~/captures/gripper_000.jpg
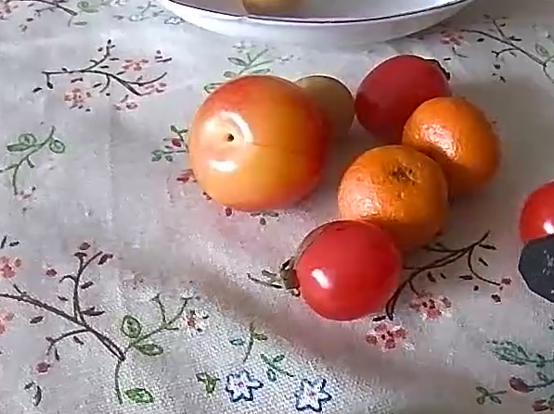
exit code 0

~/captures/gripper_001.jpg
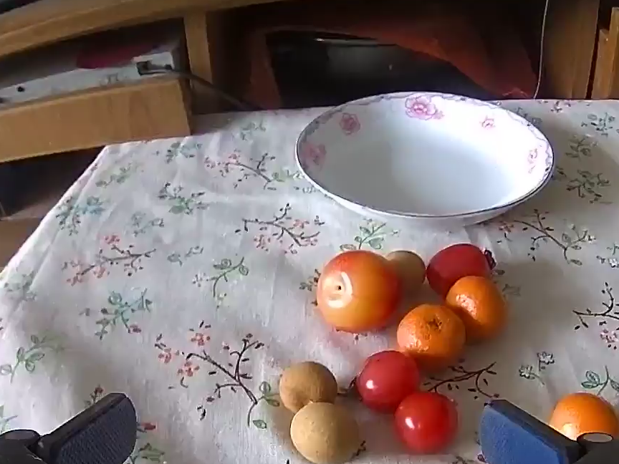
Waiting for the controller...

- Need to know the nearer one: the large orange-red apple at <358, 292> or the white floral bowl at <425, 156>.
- The large orange-red apple
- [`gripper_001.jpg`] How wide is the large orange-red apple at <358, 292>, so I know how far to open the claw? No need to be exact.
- 4 cm
